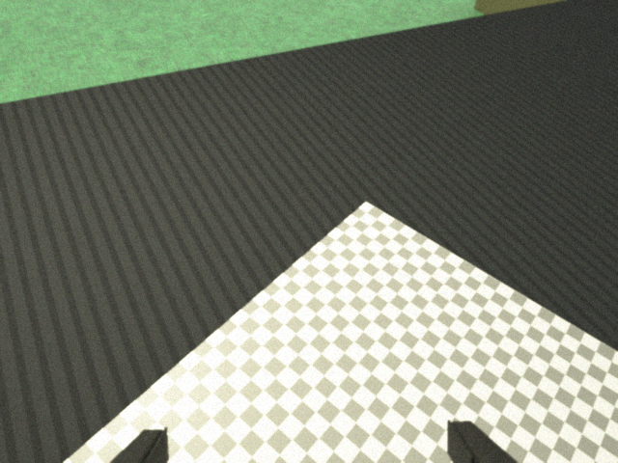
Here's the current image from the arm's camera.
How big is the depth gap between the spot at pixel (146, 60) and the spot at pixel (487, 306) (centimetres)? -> 158.1
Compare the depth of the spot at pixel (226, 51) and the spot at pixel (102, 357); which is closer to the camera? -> spot at pixel (102, 357)
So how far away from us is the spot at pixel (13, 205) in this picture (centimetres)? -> 44.8
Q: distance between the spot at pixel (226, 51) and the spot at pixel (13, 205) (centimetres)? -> 183.0
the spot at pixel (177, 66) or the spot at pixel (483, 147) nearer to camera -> spot at pixel (483, 147)
